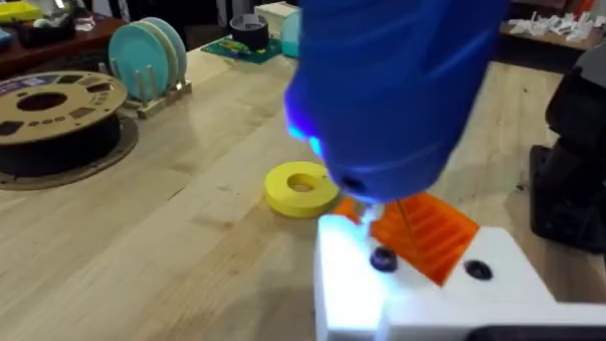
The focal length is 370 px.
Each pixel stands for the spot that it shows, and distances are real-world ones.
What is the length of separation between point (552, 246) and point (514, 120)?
0.30m

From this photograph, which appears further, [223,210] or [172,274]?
[223,210]

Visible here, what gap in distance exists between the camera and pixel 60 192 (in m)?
0.42

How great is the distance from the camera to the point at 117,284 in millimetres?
329

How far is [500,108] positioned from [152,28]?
60.4 cm

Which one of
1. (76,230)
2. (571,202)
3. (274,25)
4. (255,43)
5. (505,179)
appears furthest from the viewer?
(274,25)

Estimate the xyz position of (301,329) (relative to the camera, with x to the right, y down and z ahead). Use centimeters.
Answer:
(-0.1, 13.1, 30.2)

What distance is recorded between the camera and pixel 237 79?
712mm

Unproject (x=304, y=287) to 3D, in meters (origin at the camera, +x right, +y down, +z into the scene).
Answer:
(0.001, 0.107, 0.335)

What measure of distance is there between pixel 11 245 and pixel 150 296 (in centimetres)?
16.1

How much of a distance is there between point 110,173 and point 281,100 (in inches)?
12.05

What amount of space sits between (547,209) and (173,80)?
1.817 feet

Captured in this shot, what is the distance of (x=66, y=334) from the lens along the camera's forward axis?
0.948 feet

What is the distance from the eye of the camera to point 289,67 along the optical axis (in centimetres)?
77.5

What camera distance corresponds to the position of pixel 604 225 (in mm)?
406

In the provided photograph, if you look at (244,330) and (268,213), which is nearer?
(244,330)

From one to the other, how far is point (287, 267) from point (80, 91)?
37.4 cm

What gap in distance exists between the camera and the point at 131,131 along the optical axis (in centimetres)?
53.5

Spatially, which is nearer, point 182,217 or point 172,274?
point 172,274

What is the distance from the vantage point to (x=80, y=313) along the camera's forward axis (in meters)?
0.30

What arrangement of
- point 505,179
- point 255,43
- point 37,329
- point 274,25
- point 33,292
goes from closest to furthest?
point 37,329, point 33,292, point 505,179, point 255,43, point 274,25

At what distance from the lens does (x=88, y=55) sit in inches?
46.60

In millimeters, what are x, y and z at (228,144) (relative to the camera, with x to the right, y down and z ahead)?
(-106, -37, 523)
